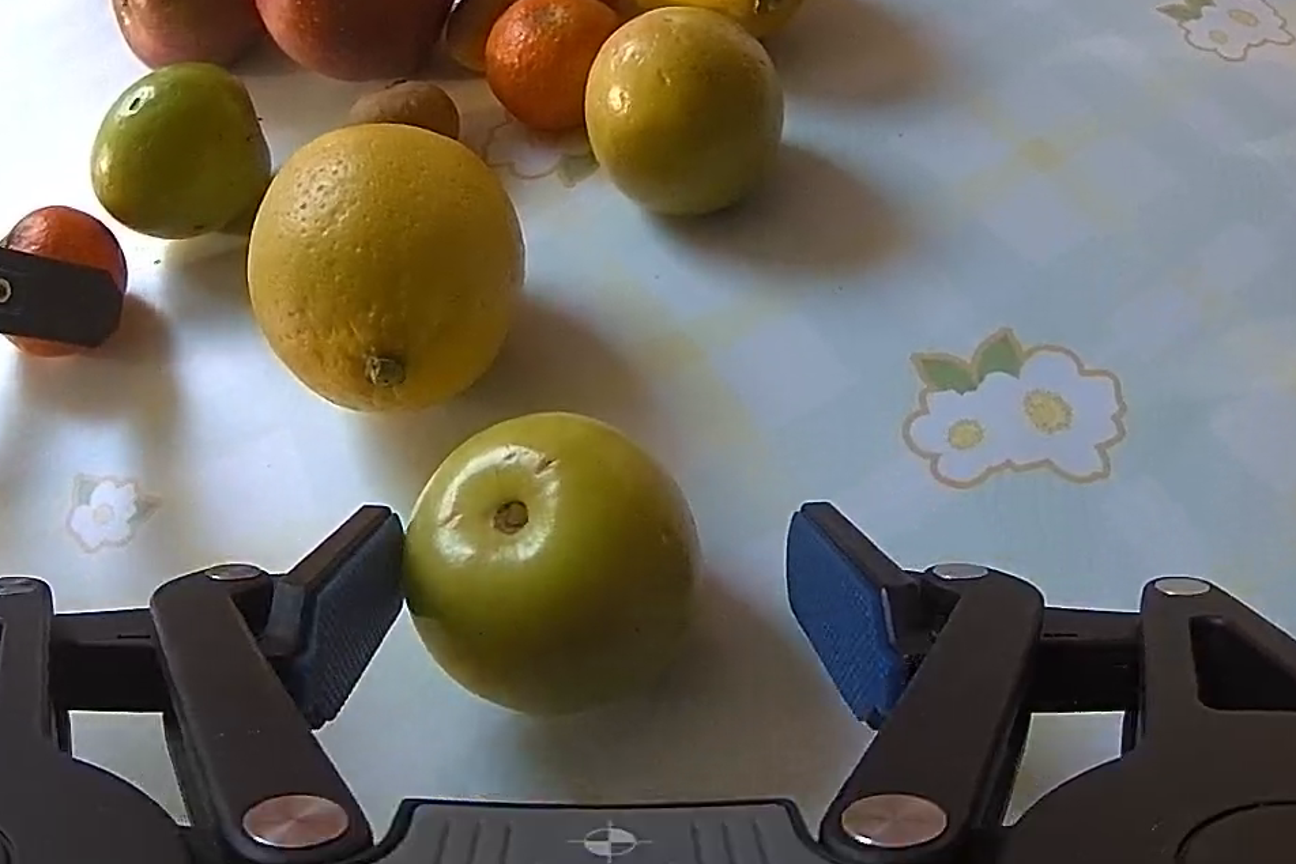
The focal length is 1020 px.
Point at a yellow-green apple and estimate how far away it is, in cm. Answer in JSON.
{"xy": [552, 559], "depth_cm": 12.2}
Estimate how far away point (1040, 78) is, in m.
0.256
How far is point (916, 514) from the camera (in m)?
0.179
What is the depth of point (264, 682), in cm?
7.6
